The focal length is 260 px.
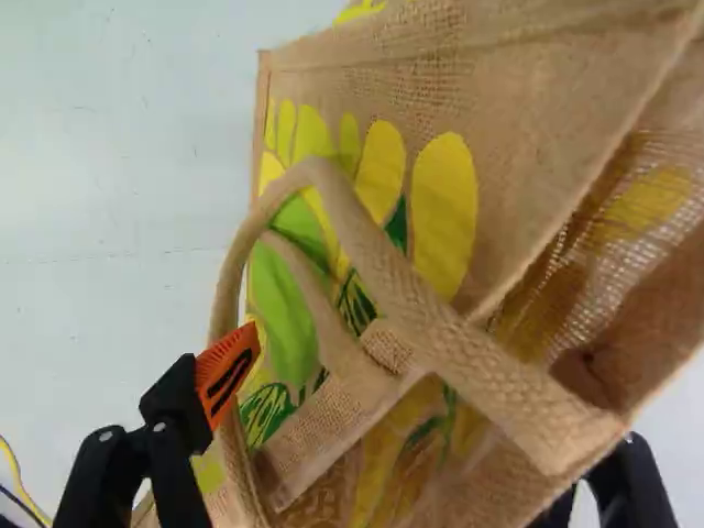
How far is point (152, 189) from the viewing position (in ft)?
1.04

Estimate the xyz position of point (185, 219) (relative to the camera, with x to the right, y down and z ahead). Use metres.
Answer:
(-0.224, -0.069, 0.333)

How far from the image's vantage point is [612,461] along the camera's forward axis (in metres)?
0.10

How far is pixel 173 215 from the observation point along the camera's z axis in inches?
13.02

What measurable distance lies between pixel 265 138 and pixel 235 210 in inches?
4.08

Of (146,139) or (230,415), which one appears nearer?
(230,415)

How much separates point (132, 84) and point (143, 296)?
0.902 ft

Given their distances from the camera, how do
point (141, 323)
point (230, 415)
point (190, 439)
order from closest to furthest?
point (190, 439) < point (230, 415) < point (141, 323)

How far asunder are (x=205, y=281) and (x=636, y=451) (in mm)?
433

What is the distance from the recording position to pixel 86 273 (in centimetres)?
37.3

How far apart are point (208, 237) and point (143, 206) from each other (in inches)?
3.26

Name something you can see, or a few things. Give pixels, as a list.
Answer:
- looped tan strap handle [440, 331]

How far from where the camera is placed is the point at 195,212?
1.078ft

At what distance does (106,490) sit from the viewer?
0.09 m

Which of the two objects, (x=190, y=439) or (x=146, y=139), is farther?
(x=146, y=139)

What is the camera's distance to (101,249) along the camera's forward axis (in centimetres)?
35.4

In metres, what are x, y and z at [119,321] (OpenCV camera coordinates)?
(-0.385, 0.076, 0.413)

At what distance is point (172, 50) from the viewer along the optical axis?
0.25 metres
